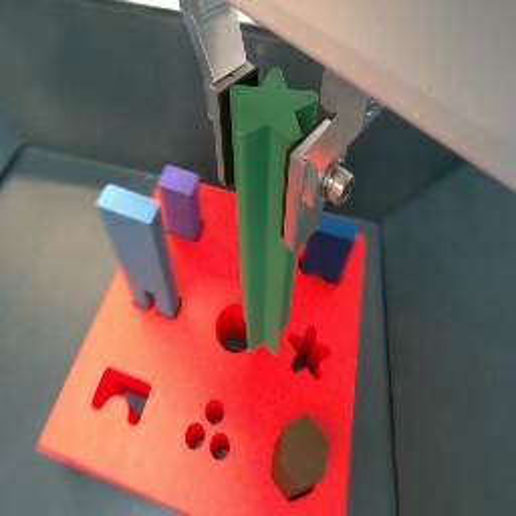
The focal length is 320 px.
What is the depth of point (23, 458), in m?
0.273
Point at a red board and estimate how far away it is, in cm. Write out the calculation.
Pixel: (196, 390)
Edge pixels: (98, 316), (354, 401)
Apparent size = √((354 − 98)² + (401 − 316)²) = 270 px
True size ≈ 22.9 cm
Depth = focal length × true size / apparent size = 320 × 22.9 / 270 = 27.1 cm
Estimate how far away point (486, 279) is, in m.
0.284
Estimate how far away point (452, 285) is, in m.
0.305
